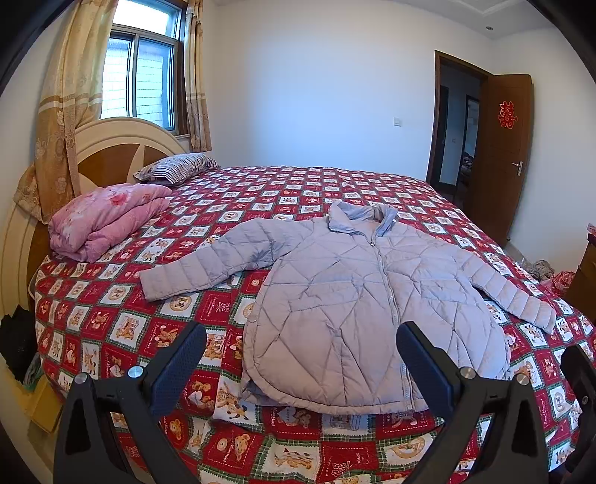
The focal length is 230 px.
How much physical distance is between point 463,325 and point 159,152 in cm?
190.7

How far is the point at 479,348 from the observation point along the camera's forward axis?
28.8cm

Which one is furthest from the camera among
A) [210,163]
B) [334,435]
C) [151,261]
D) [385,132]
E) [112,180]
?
[385,132]

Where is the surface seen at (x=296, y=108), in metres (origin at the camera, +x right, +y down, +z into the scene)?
(-0.036, -1.517, 2.008)

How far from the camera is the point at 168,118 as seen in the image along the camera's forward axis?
155.6cm

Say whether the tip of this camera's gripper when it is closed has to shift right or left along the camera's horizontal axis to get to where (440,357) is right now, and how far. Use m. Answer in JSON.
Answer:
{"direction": "right", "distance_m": 0.057}

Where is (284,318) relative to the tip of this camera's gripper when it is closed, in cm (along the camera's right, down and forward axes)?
(-2.6, 7.2, 25.3)

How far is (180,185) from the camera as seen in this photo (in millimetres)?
1249

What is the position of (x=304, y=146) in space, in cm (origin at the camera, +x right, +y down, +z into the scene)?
(4.1, -116.7, 222.9)

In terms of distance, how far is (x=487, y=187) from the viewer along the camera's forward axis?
2.03m

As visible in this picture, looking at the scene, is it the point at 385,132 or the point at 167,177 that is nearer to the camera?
the point at 167,177

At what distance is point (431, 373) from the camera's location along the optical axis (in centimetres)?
7.1

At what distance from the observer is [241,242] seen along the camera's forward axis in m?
0.57

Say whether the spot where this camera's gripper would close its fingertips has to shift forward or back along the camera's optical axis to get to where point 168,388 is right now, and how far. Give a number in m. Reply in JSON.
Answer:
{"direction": "back", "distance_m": 0.064}

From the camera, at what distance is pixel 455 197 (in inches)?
135.15

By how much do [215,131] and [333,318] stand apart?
96.65 inches

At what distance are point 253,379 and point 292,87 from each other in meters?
2.47

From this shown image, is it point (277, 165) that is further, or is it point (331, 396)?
point (277, 165)

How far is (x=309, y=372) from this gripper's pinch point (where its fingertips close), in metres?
0.21

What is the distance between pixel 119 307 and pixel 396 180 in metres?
1.55

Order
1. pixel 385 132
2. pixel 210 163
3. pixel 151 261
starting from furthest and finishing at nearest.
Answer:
pixel 385 132
pixel 210 163
pixel 151 261

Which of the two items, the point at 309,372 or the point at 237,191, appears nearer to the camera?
the point at 309,372

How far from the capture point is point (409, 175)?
230.3 cm

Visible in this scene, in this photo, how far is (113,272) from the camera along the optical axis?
1.615ft

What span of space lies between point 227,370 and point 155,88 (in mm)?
2195

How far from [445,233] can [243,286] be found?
72.3 cm

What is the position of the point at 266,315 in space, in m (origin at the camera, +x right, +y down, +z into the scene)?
(-0.058, 0.102, 0.389)
